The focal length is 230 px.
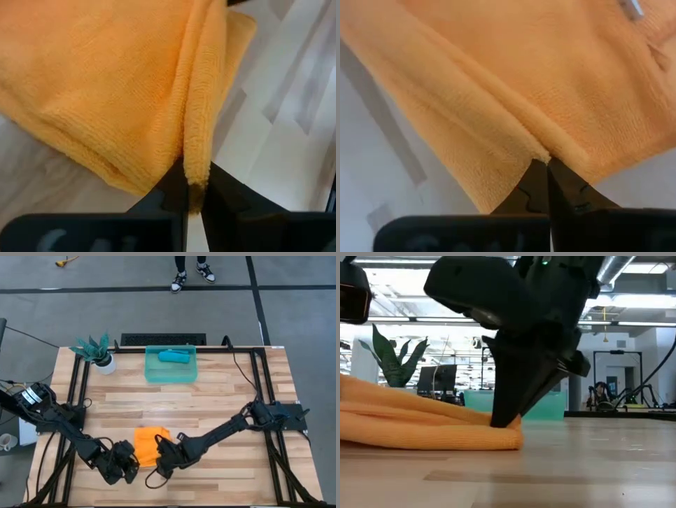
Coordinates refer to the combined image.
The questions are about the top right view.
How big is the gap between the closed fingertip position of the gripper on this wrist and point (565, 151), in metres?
0.014

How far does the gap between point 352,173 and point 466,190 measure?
68 mm

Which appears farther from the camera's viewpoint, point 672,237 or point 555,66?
point 555,66

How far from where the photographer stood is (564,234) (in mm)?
71

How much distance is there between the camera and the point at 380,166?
12.9 centimetres

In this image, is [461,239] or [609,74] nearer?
[461,239]

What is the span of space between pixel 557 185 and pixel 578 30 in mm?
86

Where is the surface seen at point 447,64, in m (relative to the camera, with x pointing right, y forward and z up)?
(-0.031, 0.118, 0.032)

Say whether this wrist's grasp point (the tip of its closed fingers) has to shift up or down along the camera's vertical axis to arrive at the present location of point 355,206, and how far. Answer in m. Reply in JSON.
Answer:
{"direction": "down", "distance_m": 0.026}

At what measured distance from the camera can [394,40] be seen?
0.121m

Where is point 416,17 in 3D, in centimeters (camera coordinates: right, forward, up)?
(-4.9, 12.4, 5.8)

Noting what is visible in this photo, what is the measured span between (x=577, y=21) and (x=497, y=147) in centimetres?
7.9

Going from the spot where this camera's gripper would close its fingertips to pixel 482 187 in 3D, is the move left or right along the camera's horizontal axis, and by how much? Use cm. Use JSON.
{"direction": "left", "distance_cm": 2.9}

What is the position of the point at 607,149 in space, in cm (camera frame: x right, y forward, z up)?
(5.1, 11.3, -1.2)

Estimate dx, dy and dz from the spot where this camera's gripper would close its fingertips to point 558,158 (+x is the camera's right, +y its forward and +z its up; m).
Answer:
(0.009, 0.002, 0.003)

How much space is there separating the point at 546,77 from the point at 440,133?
0.207ft

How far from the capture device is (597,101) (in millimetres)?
114

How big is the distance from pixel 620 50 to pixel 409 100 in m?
0.114

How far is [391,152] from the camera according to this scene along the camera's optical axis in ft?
0.422

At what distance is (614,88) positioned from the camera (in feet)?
0.371

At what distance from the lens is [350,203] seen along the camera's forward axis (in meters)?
0.130

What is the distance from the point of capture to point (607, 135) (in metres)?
0.113

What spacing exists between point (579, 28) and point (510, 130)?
6.6 centimetres

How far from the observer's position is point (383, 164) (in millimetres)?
129
